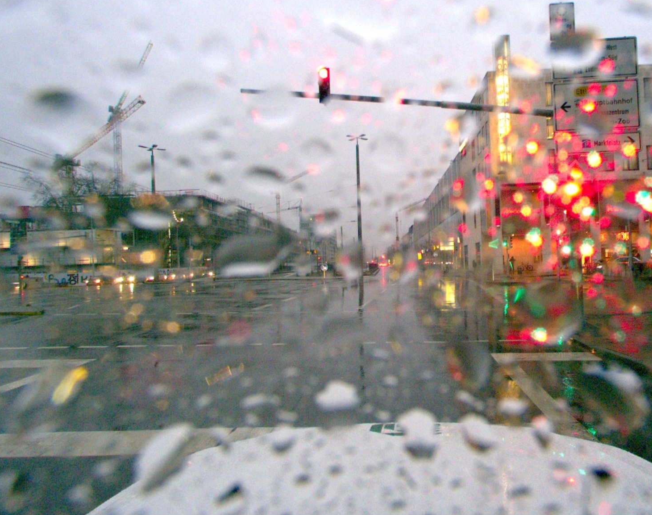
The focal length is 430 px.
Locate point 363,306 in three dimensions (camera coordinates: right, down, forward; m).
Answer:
(1.37, 1.61, 14.45)

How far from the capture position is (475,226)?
51871 millimetres

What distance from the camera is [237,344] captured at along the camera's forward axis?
8278 mm

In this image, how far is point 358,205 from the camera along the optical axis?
46.0m

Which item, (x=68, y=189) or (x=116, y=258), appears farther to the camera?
(x=68, y=189)

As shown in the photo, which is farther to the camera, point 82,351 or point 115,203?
point 115,203

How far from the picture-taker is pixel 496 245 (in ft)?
140

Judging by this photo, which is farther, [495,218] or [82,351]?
[495,218]

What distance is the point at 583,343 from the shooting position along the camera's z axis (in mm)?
6911

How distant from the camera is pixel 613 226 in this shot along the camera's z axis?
141 ft

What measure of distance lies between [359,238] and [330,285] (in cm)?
799

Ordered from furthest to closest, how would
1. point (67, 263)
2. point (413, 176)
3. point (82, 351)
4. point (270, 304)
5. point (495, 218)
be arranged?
point (67, 263) → point (413, 176) → point (495, 218) → point (270, 304) → point (82, 351)

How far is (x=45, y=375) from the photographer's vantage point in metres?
6.80

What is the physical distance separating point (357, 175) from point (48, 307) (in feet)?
113

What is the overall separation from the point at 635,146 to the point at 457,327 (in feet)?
154

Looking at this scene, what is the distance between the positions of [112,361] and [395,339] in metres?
4.53

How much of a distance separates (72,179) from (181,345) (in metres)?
86.0

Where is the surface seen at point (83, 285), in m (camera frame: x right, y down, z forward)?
(-34.89, 4.03, 71.72)

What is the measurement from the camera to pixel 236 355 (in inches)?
296

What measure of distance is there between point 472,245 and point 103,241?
190 feet

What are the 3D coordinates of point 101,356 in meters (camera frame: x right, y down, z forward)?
(-3.57, 1.61, 7.90)

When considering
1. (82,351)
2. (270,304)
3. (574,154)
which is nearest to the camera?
(82,351)

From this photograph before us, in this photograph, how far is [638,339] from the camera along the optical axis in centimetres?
674
